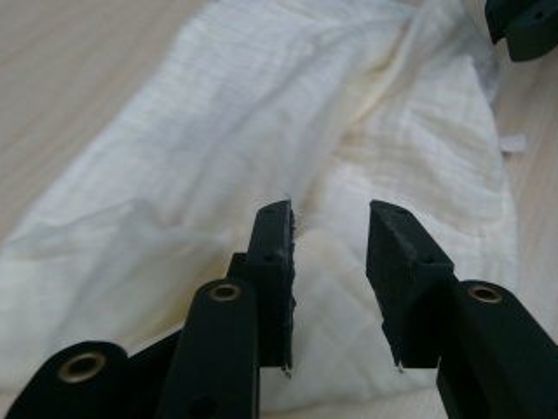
farthest of the spot at pixel (435, 309) and the spot at pixel (347, 171): The spot at pixel (347, 171).
the spot at pixel (400, 274) depth (from camera): 73 millimetres.
proximity winner the spot at pixel (79, 264) vs the spot at pixel (414, 98): The spot at pixel (79, 264).
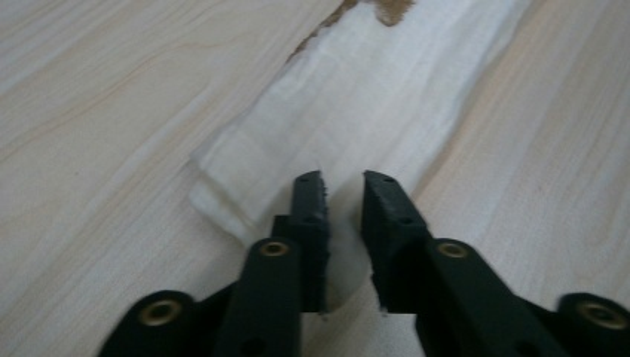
farthest of the spot at pixel (253, 259) and the spot at pixel (611, 180): The spot at pixel (611, 180).
the spot at pixel (592, 188) depth (from camera): 129 millimetres.
proximity winner the spot at pixel (3, 162) vs the spot at pixel (247, 264): The spot at pixel (247, 264).
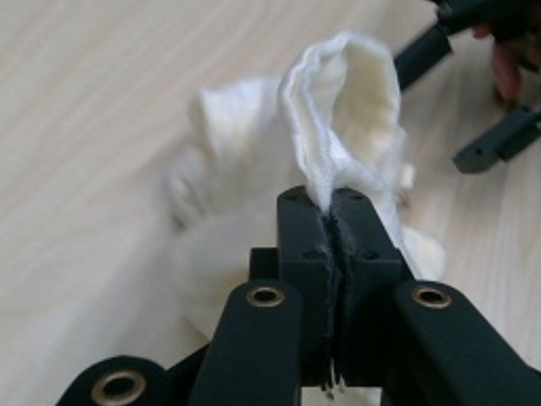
farthest of the spot at pixel (343, 49) and the spot at pixel (134, 100): The spot at pixel (134, 100).
the spot at pixel (113, 117) depth (from camera): 232 millimetres.
proximity winner the spot at pixel (174, 106) vs the spot at pixel (1, 210): The spot at pixel (1, 210).
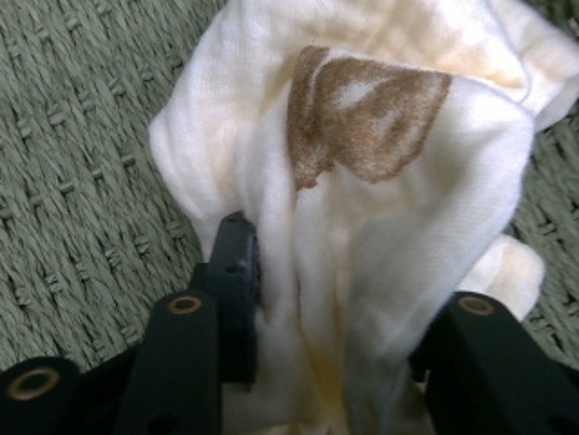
the spot at pixel (82, 216) depth (from camera): 126 millimetres.
